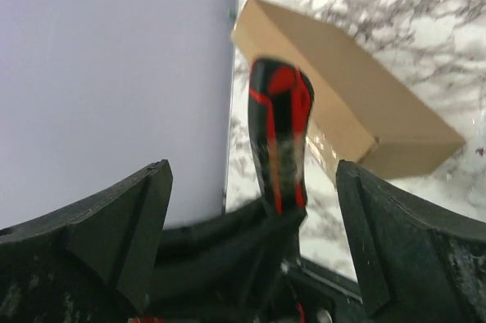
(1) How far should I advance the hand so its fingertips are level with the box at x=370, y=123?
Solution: Approximately 0.100 m
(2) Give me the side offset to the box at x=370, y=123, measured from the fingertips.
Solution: Right by 0.098 m
